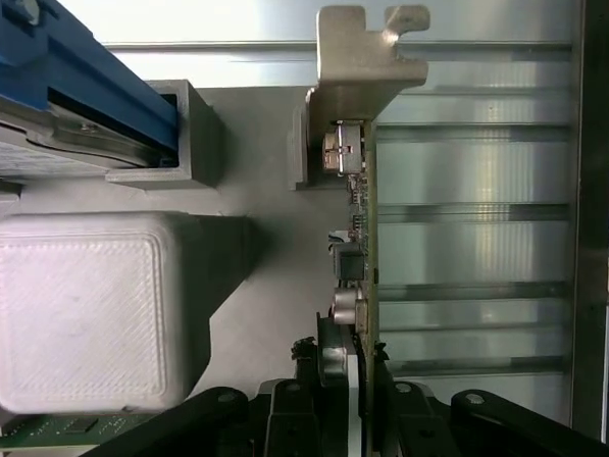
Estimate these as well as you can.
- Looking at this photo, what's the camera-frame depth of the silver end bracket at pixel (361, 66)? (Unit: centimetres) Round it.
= 7
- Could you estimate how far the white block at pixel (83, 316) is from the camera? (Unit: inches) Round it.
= 2
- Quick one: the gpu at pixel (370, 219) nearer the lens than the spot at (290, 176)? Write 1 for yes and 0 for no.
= 1
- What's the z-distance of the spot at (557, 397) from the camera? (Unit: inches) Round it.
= 8
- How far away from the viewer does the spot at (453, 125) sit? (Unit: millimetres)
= 198
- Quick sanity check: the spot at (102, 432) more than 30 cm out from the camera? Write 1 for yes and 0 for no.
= 0
